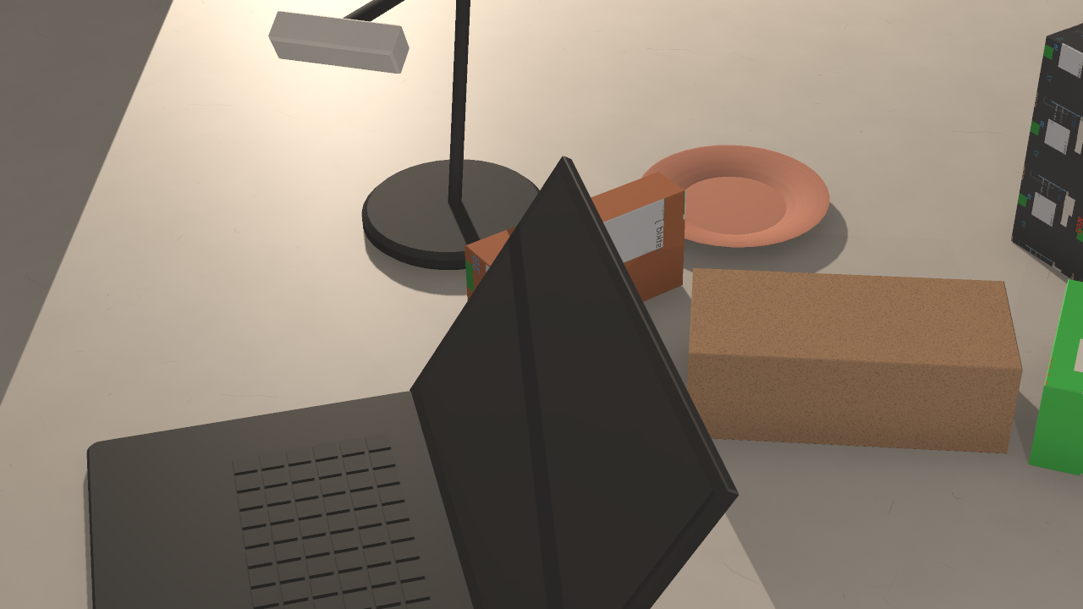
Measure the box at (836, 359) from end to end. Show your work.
Physical size ≈ 22.8 cm
Edge pixels: (688, 352), (1021, 368)
Apparent size = √((1021 - 688)² + (368 - 352)²) = 333 px
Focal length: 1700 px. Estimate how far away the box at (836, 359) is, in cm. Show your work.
Distance = focal length · physical size / apparent size = 1700 · 22.8 / 333 = 116.4 cm
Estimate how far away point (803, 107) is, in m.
1.626
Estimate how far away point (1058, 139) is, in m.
1.349
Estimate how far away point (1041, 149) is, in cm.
136.8
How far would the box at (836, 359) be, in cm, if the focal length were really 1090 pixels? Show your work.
Distance = focal length · physical size / apparent size = 1090 · 22.8 / 333 = 74.6 cm
